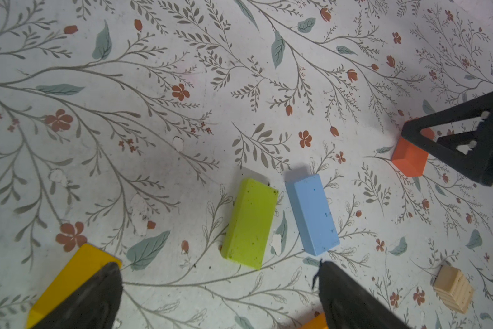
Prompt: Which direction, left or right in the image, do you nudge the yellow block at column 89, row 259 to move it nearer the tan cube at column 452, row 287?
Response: right

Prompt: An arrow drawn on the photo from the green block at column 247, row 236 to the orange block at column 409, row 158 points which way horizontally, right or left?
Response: right

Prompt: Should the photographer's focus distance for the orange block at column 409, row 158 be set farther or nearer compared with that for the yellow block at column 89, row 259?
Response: farther

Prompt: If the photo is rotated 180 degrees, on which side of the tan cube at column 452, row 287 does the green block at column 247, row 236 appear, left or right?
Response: right

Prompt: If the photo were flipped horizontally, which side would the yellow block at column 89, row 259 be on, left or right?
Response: right

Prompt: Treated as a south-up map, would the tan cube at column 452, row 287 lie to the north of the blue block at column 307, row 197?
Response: yes

